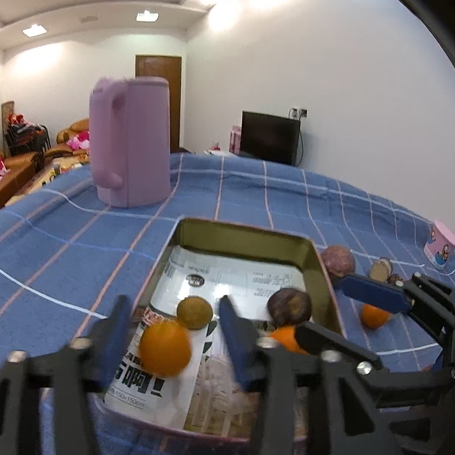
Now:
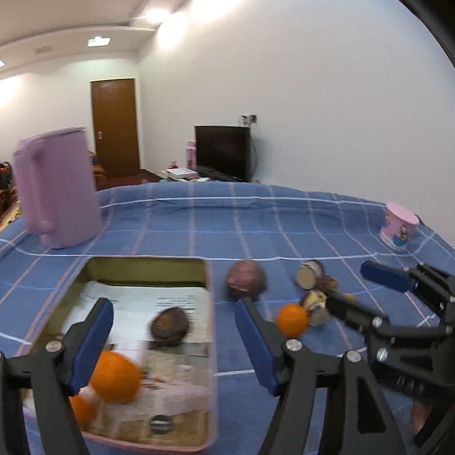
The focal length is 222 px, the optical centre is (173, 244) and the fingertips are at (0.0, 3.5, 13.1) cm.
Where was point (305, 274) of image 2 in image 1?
[380, 270]
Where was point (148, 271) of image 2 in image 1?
[245, 243]
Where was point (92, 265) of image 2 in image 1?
[184, 227]
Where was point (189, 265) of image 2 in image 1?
[287, 242]
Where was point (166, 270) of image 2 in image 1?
[263, 244]
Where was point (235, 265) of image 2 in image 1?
[329, 249]
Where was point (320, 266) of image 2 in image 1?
[390, 265]
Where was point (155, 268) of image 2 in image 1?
[255, 240]
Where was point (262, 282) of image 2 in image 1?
[354, 270]
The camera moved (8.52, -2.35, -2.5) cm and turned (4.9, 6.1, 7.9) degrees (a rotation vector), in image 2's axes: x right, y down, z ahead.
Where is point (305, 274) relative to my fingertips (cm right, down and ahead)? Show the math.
Same point in image 1: (380, 270)
Lens distortion: too large to triangulate
Estimated depth ≈ 25.2 cm
Right of the camera ≈ 17.3 cm
Down from the camera ≈ 3.9 cm
Offset = (right, down, depth) - fingertips = (17.3, 3.9, 25.2) - (0.0, 3.5, 13.1) = (17.3, 0.4, 12.1) cm
Between the fingers? no
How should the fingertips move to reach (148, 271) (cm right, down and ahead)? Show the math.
Same point in image 1: (245, 243)
Lens distortion: small
Without the rotation = (245, 243) rotated by (-4.9, -6.1, -7.9) degrees = (220, 254)
Shift in x = 220 - 148 = 72 px
Pixels from centre = 220 - 173 = 47 px
Depth = (focal length × move right - pixels from centre × move ahead) / shift = (222 × 8.52 - 47 × (-2.5)) / 72 = (1891.44 - (-117.5)) / 72 = 2008.94 / 72 = 27.9 cm
Right of the camera = (x - centre x) × depth / focal length = (148 - 173) × 27.9 / 222 = -3.1 cm
Down from the camera = (y - centre y) × depth / focal length = (271 - 244) × 27.9 / 222 = 3.4 cm
Offset = (right, down, depth) - fingertips = (-3.1, 3.4, 27.9) - (0.0, 3.5, 13.1) = (-3.1, -0.1, 14.8) cm
Between the fingers? no
